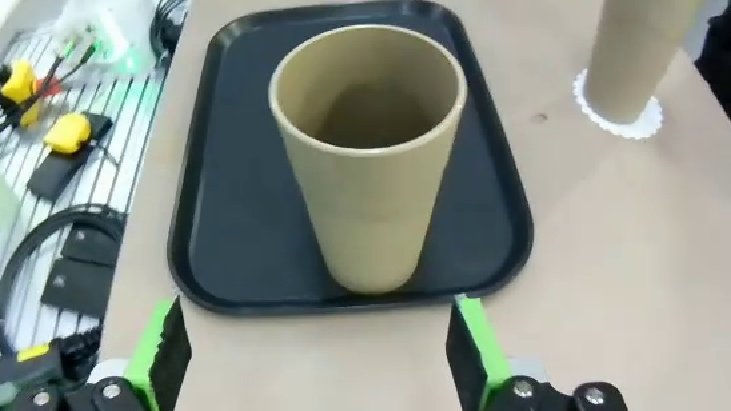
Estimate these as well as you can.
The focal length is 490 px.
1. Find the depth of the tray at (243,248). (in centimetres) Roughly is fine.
35 cm.
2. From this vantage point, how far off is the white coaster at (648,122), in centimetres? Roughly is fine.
37 cm.
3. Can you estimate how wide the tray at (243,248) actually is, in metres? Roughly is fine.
0.26 m.
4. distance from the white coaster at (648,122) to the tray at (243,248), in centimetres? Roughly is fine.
38 cm.
